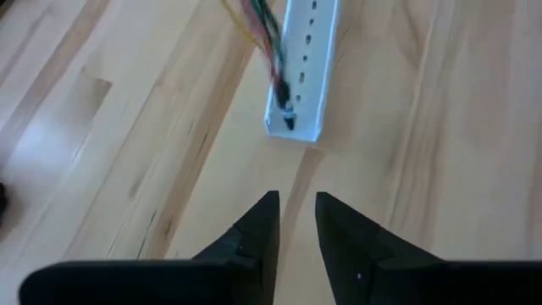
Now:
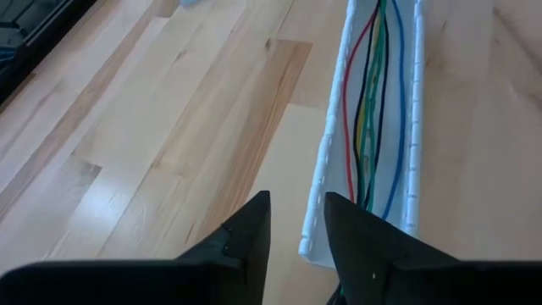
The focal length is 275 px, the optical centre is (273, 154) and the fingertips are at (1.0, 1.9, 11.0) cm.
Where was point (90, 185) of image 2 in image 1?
[103, 99]
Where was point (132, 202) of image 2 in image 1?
[142, 111]
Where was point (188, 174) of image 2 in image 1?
[185, 90]
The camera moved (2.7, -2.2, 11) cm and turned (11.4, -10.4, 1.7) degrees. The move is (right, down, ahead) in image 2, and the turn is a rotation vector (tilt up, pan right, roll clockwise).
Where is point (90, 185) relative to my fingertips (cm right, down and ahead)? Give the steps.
Same point in image 1: (103, 99)
Lens distortion: small
Without the rotation = (103, 99) rotated by (-11.4, 10.4, -1.7) degrees = (167, 161)
Disparity in x = 167 - 90 = 77 px
Pixels from centre = 167 - 273 = -106 px
Depth = (focal length × move right - pixels from centre × move ahead) / disparity = (275 × 2.7 - (-106) × 11) / 77 = (742.5 - (-1166)) / 77 = 1908.5 / 77 = 24.8 cm
Right of the camera ≈ -16.7 cm
Down from the camera ≈ 2.8 cm
From the fingertips = (right, down, depth) - fingertips = (-16.7, 2.8, 24.8) - (1.0, 1.9, 11.0) = (-17.7, 0.9, 13.8) cm
Between the fingers? no
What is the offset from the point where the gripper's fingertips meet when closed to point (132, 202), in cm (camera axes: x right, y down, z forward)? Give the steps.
Same point in image 1: (142, 111)
Lens distortion: small
Without the rotation = (142, 111) rotated by (-11.4, 10.4, -1.7) degrees = (200, 170)
Disparity in x = 200 - 132 = 68 px
Pixels from centre = 200 - 273 = -73 px
Depth = (focal length × move right - pixels from centre × move ahead) / disparity = (275 × 2.7 - (-73) × 11) / 68 = (742.5 - (-803)) / 68 = 1545.5 / 68 = 22.7 cm
Right of the camera = (x - centre x) × depth / focal length = (132 - 273) × 22.7 / 275 = -11.6 cm
Down from the camera = (y - centre y) × depth / focal length = (202 - 154) × 22.7 / 275 = 4.0 cm
From the fingertips = (right, down, depth) - fingertips = (-11.6, 4.0, 22.7) - (1.0, 1.9, 11.0) = (-12.6, 2.1, 11.7) cm
Between the fingers? no
